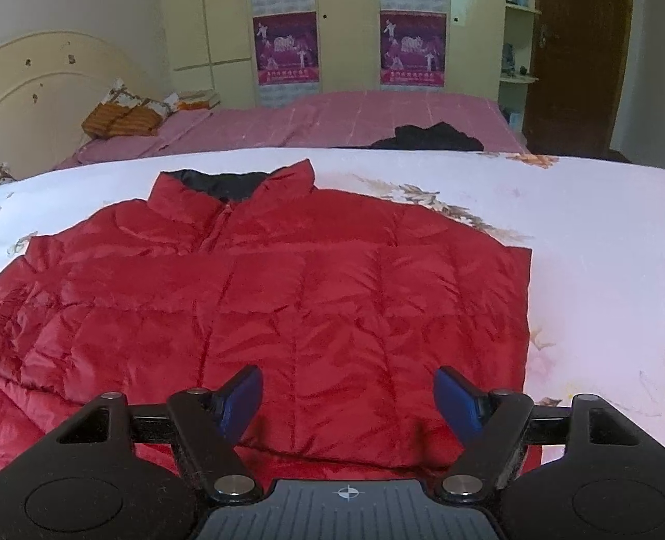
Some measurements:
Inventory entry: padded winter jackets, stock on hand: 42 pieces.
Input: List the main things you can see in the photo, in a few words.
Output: Red jacket, white floral surface, pink bedding, posters, cabinets, brown door, gripper
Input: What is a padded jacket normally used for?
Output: It is worn to keep the body warm in cold weather.
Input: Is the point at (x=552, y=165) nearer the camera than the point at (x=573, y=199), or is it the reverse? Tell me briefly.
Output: Pretty sure it's the point at (x=573, y=199).
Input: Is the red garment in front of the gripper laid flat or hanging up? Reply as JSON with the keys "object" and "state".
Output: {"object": "red garment", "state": "laid flat"}
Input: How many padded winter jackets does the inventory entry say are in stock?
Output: The inventory entry says there are 42 pieces in stock.
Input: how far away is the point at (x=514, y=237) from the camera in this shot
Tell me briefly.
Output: Estimated at 33 cm.
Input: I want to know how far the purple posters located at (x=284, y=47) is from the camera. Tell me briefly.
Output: The depth is 198 cm.
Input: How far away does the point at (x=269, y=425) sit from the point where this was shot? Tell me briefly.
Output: Roughly 18 cm from the viewpoint.
